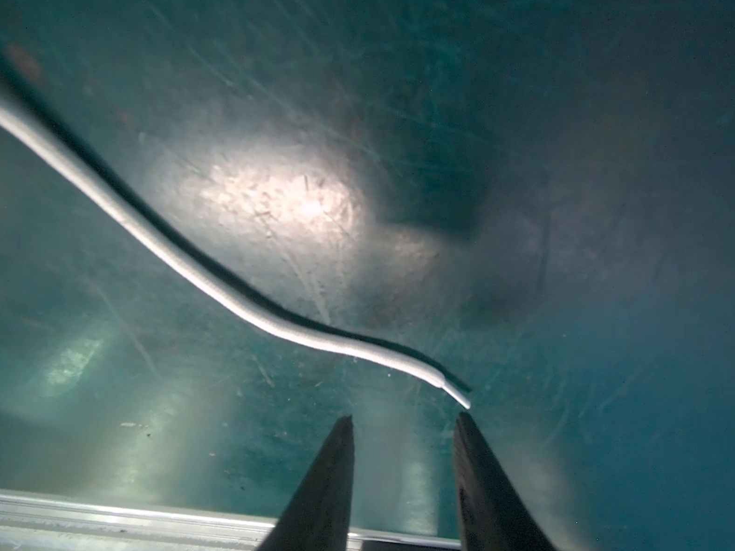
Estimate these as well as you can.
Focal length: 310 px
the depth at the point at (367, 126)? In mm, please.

69 mm

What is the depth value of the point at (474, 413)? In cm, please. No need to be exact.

14 cm

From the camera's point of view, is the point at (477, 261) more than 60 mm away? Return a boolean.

true

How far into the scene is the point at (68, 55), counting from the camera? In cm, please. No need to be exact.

7 cm

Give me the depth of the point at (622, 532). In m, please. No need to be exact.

0.22 m

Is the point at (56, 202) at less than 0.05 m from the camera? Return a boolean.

false

